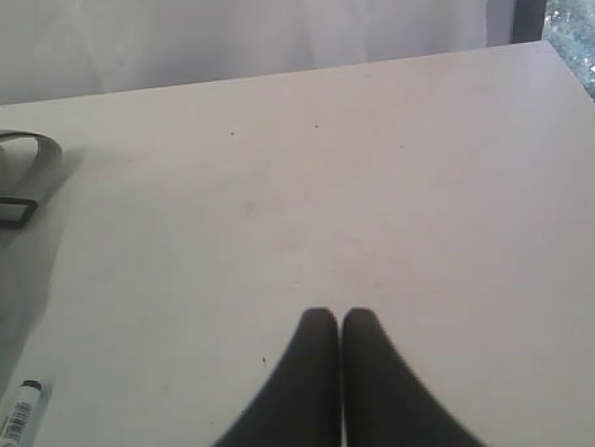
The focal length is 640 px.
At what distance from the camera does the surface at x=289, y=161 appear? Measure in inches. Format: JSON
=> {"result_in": 23.1}
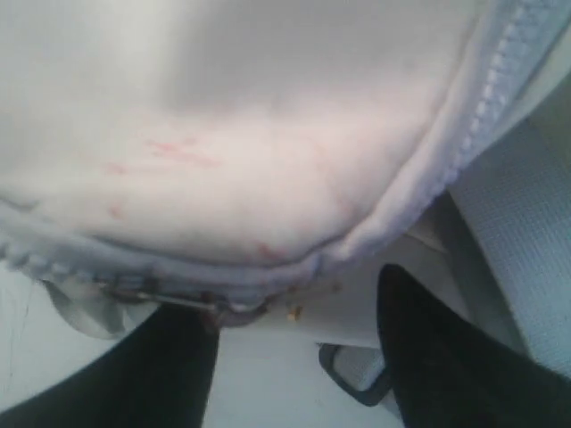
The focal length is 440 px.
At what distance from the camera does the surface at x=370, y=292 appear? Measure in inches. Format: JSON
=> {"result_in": 7.0}
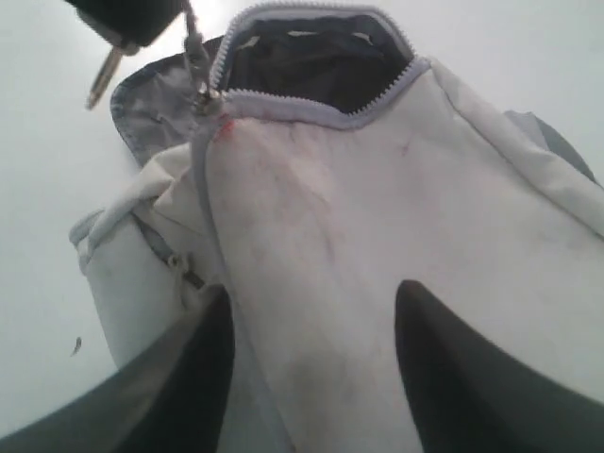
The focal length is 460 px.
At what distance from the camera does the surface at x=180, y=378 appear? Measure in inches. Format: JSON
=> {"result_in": 3.1}
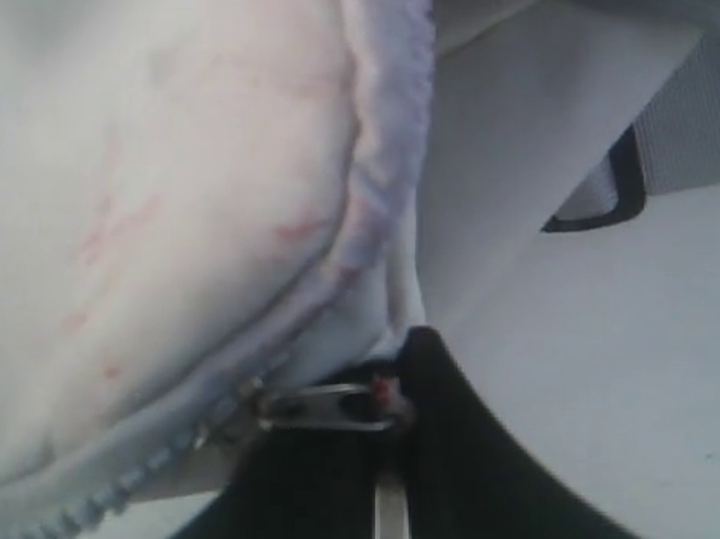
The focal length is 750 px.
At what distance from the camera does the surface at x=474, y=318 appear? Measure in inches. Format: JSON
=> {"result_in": 8.7}
